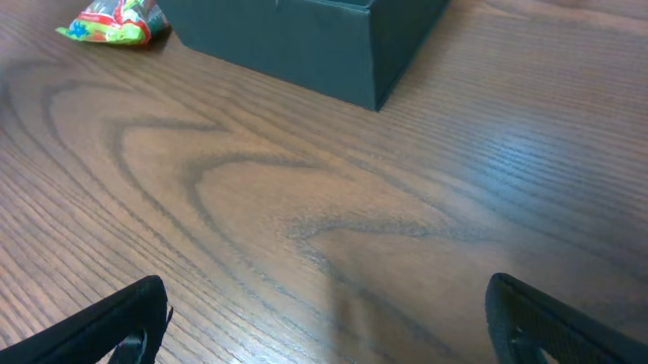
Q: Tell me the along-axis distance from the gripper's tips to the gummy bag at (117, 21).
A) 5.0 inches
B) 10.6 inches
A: B) 10.6 inches
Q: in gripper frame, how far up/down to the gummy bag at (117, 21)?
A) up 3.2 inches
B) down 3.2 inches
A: A) up 3.2 inches
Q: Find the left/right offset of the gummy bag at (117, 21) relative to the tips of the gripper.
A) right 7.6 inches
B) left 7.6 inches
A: B) left 7.6 inches
